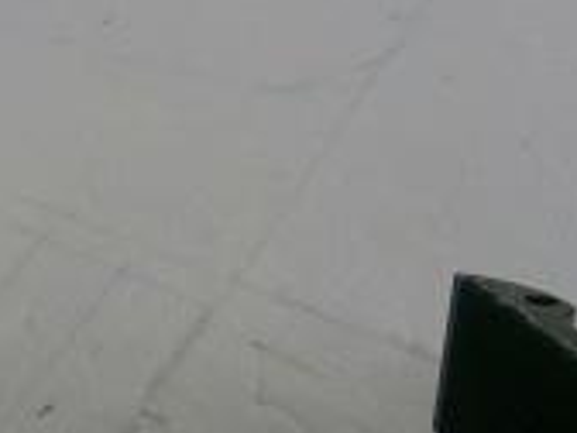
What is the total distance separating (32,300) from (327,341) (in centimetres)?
5.6

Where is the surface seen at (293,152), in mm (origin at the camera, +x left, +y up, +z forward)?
(0, 13, 166)

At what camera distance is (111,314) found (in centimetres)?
13.6

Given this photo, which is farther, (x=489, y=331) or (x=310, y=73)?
(x=310, y=73)

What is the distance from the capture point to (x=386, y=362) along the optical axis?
0.428ft

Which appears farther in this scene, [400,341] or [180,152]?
[180,152]

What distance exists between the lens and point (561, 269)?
14.5 centimetres

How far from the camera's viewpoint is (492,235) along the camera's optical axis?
0.15m

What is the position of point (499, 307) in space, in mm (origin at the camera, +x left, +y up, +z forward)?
(-23, -10, 90)

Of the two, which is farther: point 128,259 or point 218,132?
point 218,132

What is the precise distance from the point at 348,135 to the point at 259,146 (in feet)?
0.06

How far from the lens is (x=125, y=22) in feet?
0.66

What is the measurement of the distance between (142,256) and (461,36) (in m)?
0.10

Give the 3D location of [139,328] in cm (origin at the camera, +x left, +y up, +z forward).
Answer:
(2.7, -2.0, 13.4)

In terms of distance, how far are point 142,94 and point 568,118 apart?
0.09m

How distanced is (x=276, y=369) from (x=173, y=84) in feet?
0.28

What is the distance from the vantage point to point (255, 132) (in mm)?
171

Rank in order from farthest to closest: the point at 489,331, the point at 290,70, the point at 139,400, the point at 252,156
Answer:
the point at 290,70
the point at 252,156
the point at 139,400
the point at 489,331

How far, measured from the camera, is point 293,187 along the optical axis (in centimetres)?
15.9

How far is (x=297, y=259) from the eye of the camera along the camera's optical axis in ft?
0.48

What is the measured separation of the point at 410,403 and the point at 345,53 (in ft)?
0.31

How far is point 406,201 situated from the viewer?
0.16 m

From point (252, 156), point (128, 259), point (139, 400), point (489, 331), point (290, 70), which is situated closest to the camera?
point (489, 331)
